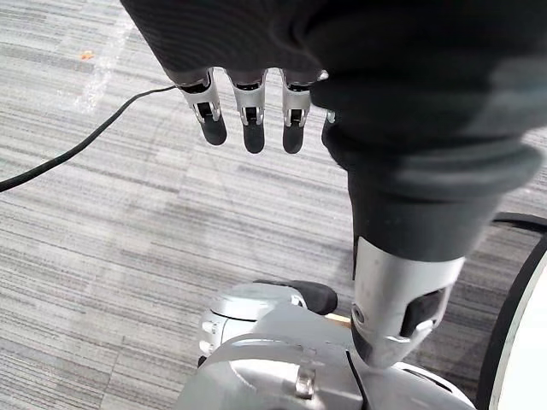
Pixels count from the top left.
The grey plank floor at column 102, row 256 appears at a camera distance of 552 millimetres.
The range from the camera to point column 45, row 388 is 491 millimetres.
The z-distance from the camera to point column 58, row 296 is 533 millimetres.
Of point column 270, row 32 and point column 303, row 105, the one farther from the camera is point column 303, row 105.
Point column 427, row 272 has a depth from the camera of 65 millimetres.
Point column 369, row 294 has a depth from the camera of 78 millimetres.
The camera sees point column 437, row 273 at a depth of 66 millimetres.
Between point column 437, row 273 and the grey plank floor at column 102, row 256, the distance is 649 millimetres.
